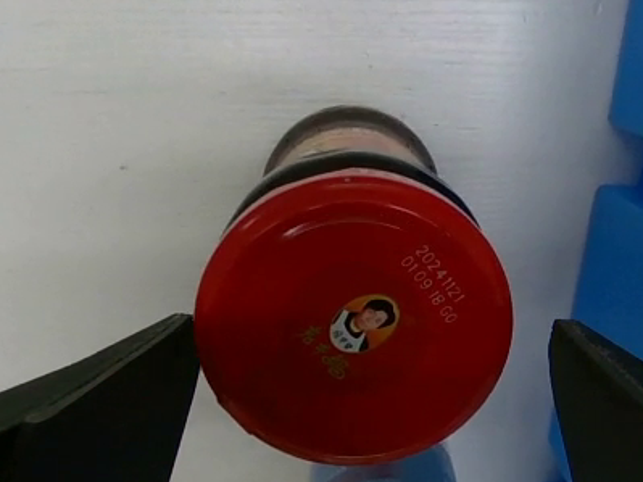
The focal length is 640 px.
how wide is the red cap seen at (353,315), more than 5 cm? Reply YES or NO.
YES.
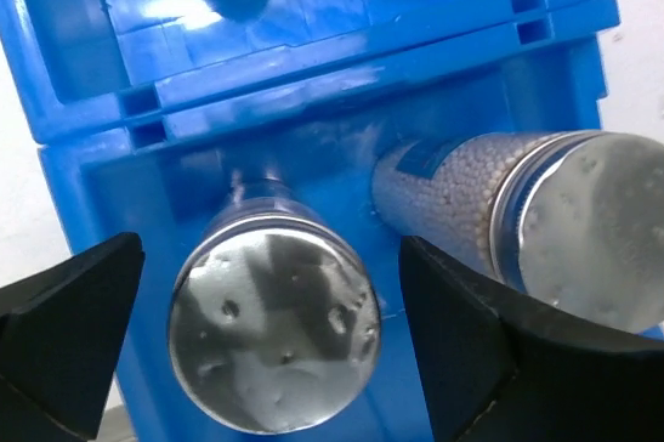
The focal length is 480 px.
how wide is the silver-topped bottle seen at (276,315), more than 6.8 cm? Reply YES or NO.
NO.
